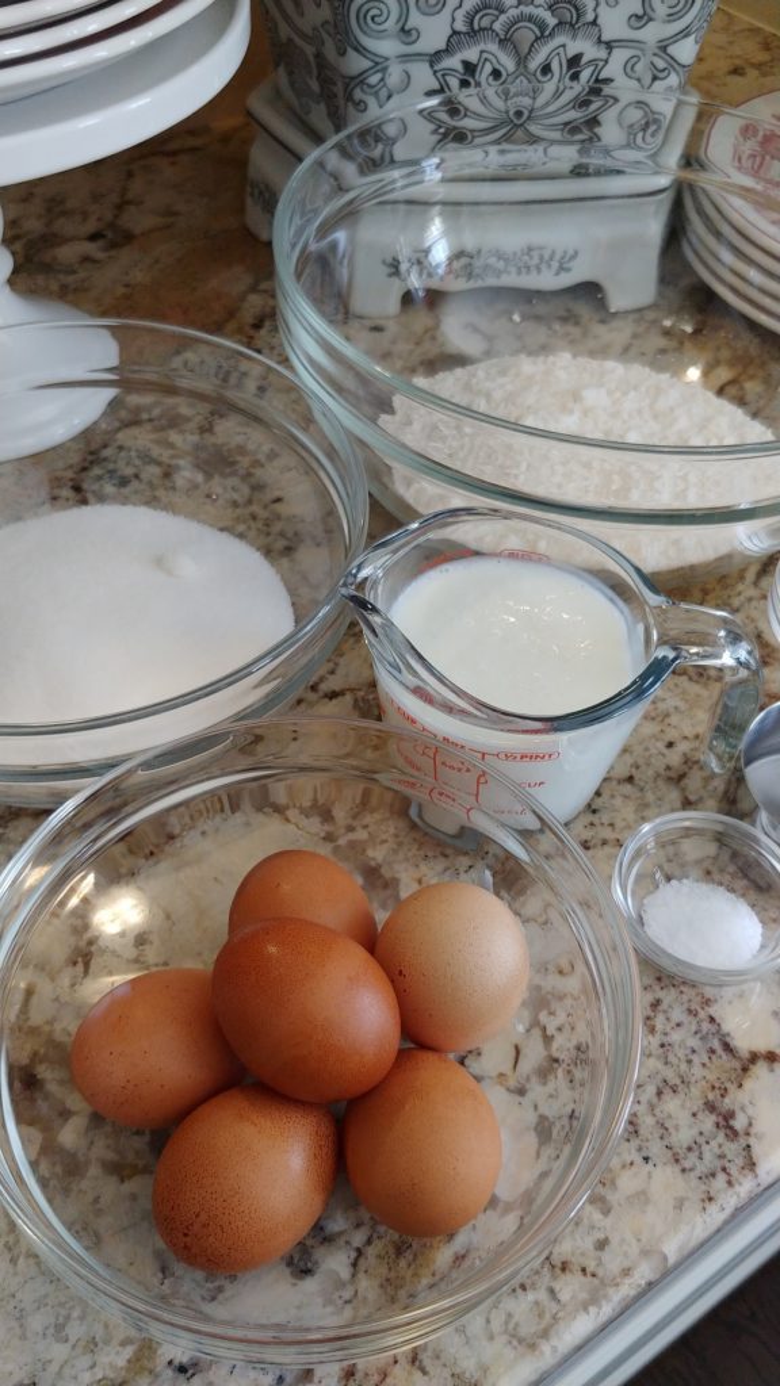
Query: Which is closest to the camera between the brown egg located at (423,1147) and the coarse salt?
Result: brown egg
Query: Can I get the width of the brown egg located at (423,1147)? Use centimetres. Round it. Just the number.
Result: 4
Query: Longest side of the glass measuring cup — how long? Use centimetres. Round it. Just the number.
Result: 14
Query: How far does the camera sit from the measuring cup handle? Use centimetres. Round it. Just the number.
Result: 59
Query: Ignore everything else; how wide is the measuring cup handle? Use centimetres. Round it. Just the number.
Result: 3
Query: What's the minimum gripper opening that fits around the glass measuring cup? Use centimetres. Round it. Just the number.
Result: 10
